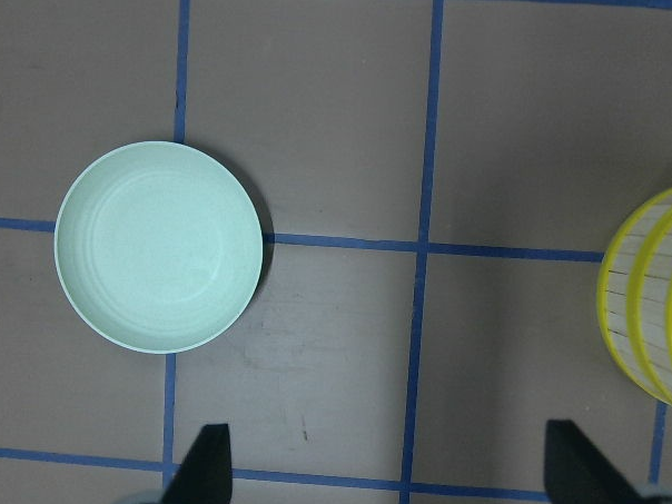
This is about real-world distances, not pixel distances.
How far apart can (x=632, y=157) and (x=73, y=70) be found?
54.6cm

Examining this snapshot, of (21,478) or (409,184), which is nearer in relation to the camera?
(409,184)

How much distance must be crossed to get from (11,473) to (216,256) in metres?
0.318

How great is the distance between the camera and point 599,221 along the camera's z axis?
19.07 inches

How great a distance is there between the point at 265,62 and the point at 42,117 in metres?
0.229

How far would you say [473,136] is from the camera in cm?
48.7

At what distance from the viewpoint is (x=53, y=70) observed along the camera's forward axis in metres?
0.510

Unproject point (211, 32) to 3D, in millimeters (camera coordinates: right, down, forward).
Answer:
(-120, -212, 497)

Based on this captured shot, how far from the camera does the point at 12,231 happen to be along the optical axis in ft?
1.719

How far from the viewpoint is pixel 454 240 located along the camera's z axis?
0.495 meters

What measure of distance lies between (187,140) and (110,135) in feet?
0.253

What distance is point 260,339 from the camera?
0.515m

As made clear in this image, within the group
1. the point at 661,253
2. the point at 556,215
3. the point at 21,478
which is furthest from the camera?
the point at 21,478

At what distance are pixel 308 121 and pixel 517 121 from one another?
0.199 metres

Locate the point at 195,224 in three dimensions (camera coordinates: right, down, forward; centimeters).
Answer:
(-13.8, -2.7, 50.7)

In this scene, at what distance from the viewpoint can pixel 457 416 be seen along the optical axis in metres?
0.507

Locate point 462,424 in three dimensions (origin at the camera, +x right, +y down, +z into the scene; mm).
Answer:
(125, 170, 507)

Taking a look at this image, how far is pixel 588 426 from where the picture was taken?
49.9 centimetres

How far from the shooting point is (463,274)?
49.7cm

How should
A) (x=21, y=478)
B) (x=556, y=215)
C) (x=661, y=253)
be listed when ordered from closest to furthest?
(x=661, y=253) < (x=556, y=215) < (x=21, y=478)

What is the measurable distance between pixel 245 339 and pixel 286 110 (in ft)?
0.752

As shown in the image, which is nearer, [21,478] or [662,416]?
[662,416]

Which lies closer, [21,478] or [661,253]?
[661,253]
